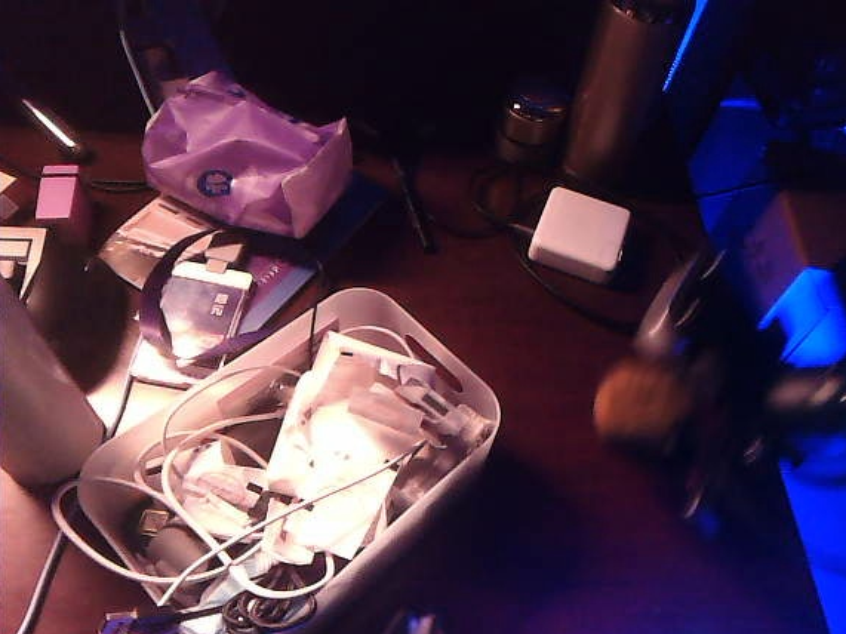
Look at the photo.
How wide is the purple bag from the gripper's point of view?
~9.7 centimetres
